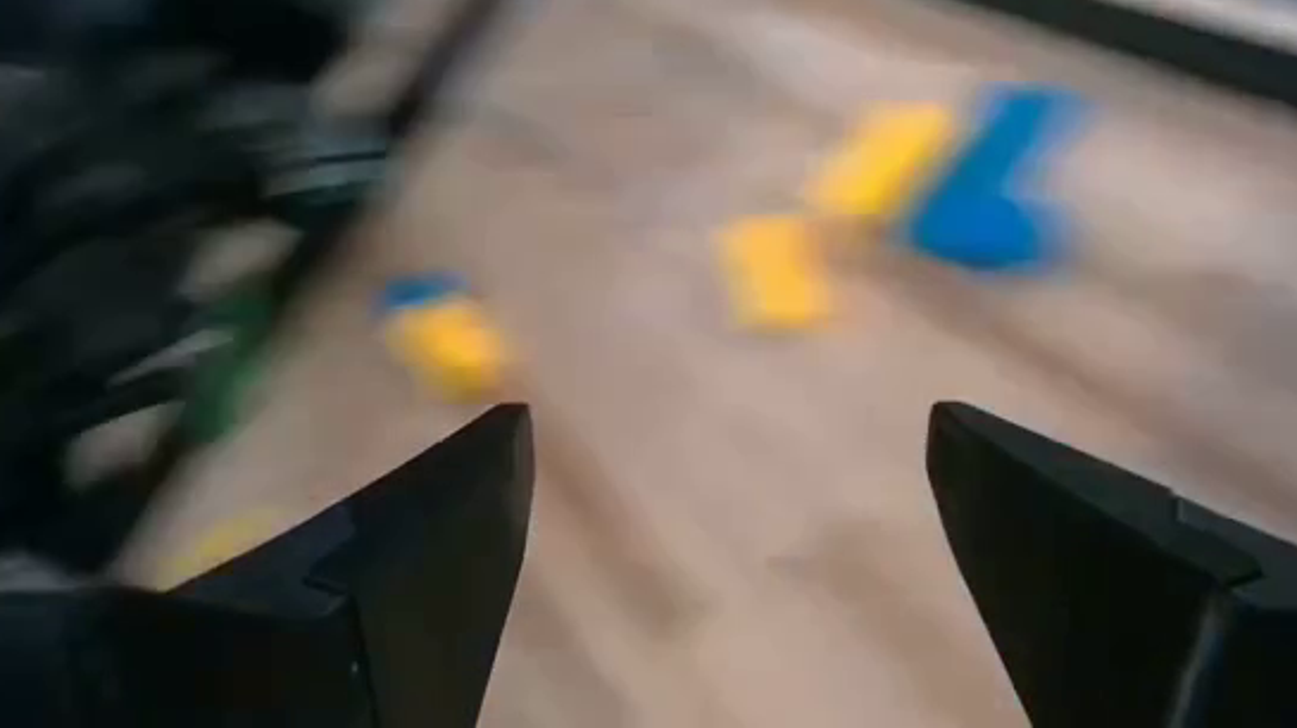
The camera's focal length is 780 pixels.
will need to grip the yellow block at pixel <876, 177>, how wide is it 4.3 centimeters
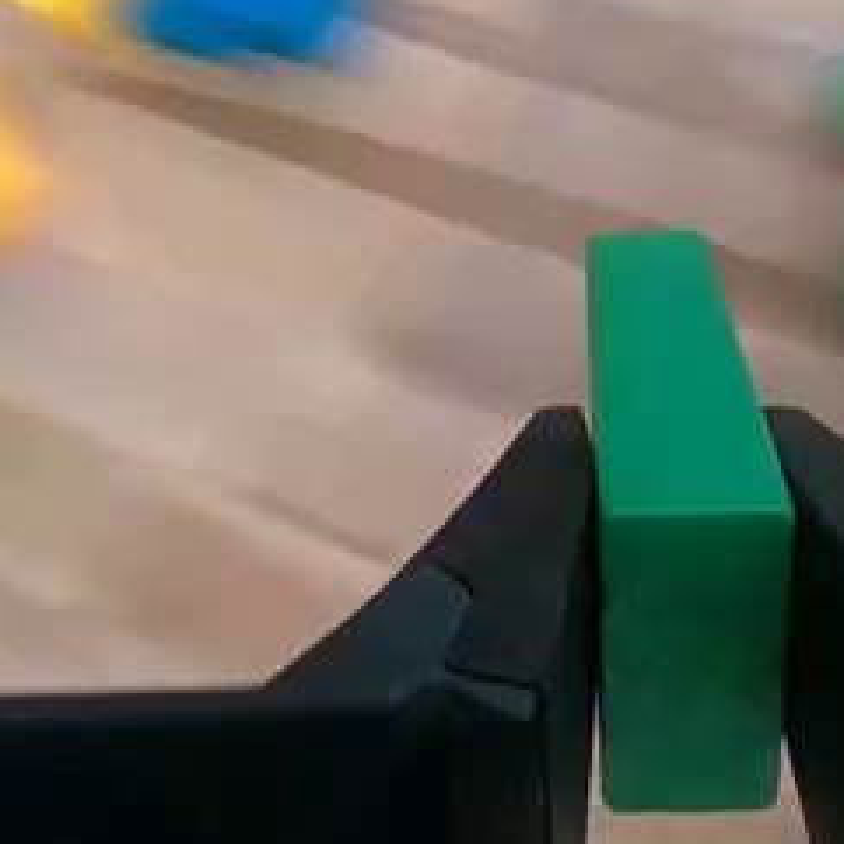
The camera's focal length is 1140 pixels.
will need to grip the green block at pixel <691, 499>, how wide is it 1.4 centimeters
